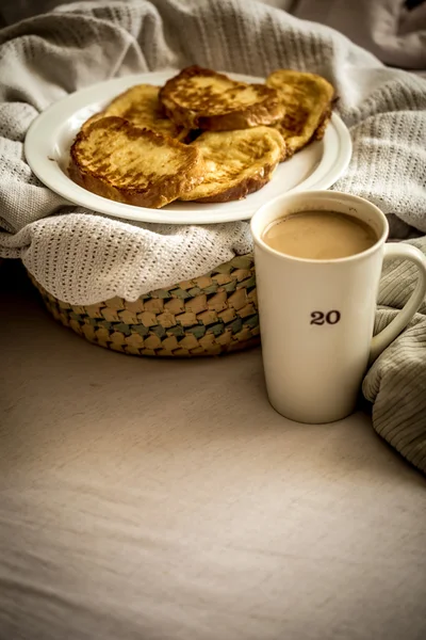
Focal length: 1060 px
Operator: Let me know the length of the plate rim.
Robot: 24.2cm, roughly.
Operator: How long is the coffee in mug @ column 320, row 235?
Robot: Looks like 7.7cm.
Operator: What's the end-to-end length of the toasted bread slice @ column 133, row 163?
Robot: Looks like 10.2cm.
